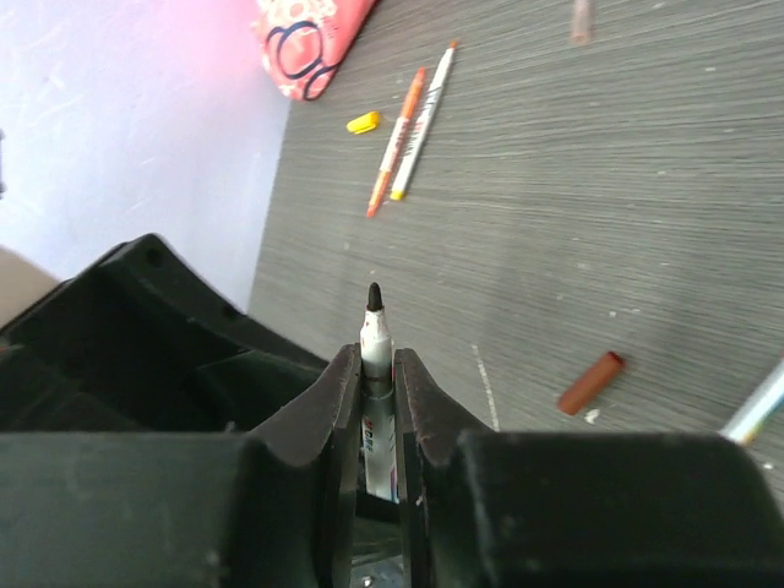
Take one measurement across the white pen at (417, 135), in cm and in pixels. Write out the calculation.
Physical size ≈ 13.4 cm
Edges: (394, 199), (453, 41)
Apparent size = √((453 − 394)² + (199 − 41)²) = 169 px
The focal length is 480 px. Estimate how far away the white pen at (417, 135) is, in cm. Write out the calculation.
Depth = focal length × physical size / apparent size = 480 × 13.4 / 169 = 38.1 cm
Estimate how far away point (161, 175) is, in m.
0.623
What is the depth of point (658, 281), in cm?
24.5
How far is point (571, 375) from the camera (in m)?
0.277
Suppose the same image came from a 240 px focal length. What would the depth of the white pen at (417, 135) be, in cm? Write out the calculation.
Depth = focal length × physical size / apparent size = 240 × 13.4 / 169 = 19.0 cm
